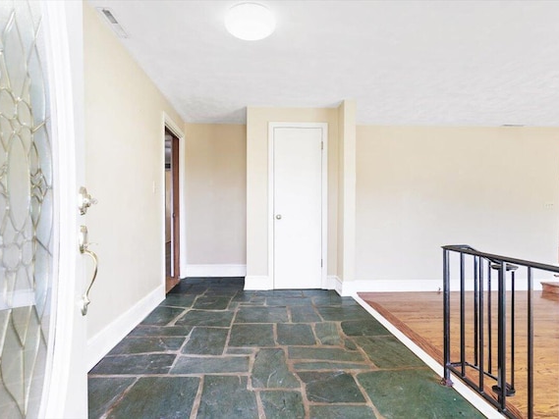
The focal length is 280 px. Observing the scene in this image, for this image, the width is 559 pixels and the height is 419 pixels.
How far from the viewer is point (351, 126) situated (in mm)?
3250

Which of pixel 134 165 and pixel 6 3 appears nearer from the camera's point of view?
pixel 6 3

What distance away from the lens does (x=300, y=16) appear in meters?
1.83

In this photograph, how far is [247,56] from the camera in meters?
2.28

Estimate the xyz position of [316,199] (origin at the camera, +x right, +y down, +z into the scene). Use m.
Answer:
(0.47, -0.12, 3.54)

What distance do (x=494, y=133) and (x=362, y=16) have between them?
11.7 ft

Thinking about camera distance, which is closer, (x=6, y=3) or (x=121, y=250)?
(x=6, y=3)

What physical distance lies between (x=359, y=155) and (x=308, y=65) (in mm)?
1928

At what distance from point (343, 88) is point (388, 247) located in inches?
93.7

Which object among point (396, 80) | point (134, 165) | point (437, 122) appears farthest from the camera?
point (437, 122)

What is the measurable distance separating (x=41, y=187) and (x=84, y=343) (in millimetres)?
480

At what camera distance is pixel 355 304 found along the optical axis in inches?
116

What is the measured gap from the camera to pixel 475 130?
4.19 metres

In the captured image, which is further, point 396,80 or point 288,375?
point 396,80

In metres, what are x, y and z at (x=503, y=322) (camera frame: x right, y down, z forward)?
(1.03, 0.52, 1.32)

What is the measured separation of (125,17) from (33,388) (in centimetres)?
208

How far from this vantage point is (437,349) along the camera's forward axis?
2.10 meters

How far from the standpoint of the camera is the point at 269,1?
1.70 m

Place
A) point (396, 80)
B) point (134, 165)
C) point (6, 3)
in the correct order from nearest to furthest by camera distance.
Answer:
point (6, 3), point (134, 165), point (396, 80)

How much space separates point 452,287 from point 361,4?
4.13 metres

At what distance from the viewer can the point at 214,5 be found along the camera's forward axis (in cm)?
171

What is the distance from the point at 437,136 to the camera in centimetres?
414

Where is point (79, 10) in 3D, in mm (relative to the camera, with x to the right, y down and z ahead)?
(-576, -572, 776)
